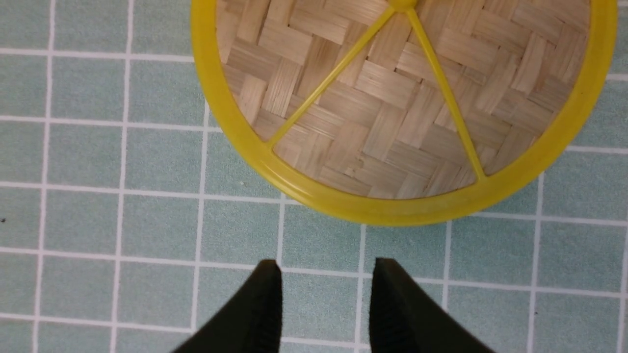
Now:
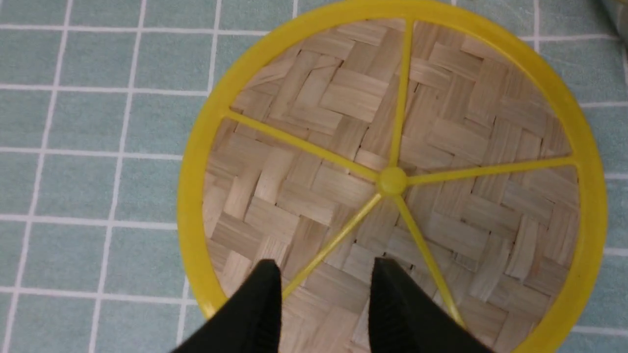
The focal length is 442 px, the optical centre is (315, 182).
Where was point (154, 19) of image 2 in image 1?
out of view
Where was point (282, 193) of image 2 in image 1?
[295, 13]
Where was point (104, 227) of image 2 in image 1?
[122, 60]
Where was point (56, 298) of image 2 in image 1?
[84, 128]
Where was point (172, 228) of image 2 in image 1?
[189, 61]
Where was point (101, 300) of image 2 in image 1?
[127, 128]
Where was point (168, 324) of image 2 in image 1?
[192, 149]
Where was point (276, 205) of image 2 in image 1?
[289, 26]
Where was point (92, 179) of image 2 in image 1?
[106, 13]
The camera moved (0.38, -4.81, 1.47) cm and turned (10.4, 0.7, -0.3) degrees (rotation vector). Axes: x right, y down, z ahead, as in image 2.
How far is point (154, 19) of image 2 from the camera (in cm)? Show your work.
In image 1: out of view, so can't triangulate
Depth ≈ 27.2 cm
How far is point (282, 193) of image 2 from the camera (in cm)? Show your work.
In image 1: (295, 13)
Lens distortion: small
With the camera's turn undone = (295, 13) rotated by (-10.4, -0.7, 0.3) degrees = (291, 100)
Parallax in y = 100 − 193 = -93 px
Pixels from centre = 100 − 182 = -82 px
Depth = (focal length × move down − pixels from centre × move ahead) ÷ parallax = (442 × (-4.81) − (-82) × 1.47) ÷ (-93) = (-2126.02 − (-120.54)) ÷ (-93) = -2005.48 ÷ (-93) = 21.6 cm
